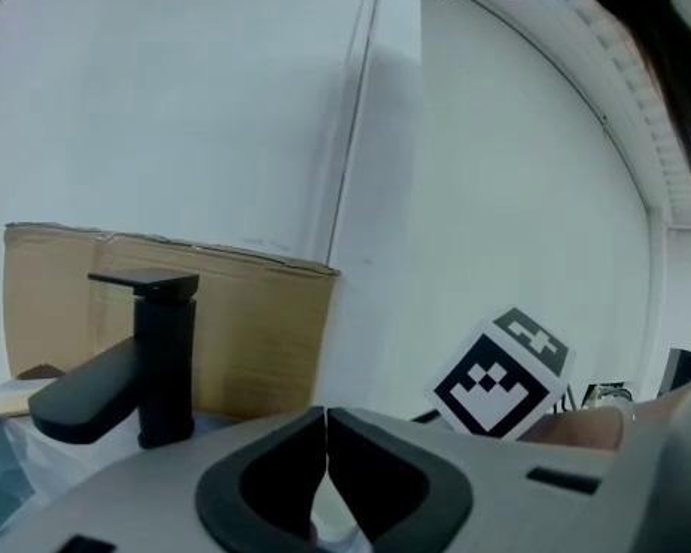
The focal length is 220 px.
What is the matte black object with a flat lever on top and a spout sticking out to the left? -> It's a faucet.
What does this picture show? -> A wide-angle view past a gripper's dark fingers shows a black faucet in front of a piece of cardboard, a cube with black-and-white marker patterns, and pale walls behind them.
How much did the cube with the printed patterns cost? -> The photo doesn't show its price, so I can't tell.
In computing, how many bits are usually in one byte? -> There are usually eight bits in a byte.
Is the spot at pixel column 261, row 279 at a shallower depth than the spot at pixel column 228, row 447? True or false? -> false
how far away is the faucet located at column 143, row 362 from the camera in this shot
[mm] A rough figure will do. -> 117
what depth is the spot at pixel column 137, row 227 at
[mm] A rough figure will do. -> 239
